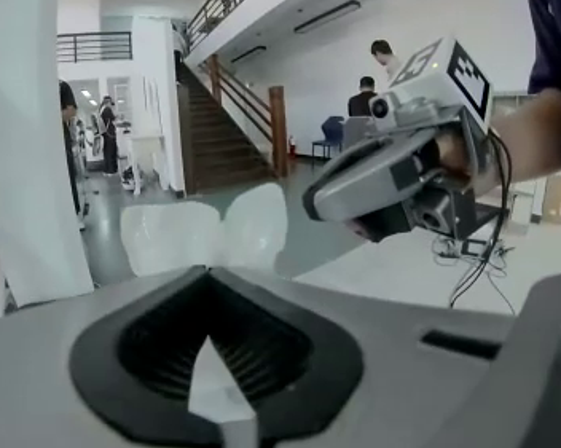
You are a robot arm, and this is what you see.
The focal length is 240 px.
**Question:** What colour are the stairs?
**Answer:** Dark brown

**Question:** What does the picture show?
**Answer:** A gripper's wrist camera looks across a large indoor room with a staircase and several people, while someone's hand holds another gripper device on the right.

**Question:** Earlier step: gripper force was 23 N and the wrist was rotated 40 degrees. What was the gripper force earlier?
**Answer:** The gripper force was 23 N.

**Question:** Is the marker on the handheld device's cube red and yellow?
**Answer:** No, it's black and white.

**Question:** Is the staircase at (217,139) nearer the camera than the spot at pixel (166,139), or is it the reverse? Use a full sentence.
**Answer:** Of the two, the staircase at (217,139) and the spot at pixel (166,139), the one nearest the camera is the spot at pixel (166,139).

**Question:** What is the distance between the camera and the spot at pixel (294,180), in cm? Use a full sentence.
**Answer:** From where the picture was taken, the spot at pixel (294,180) is about 334.7cm away.

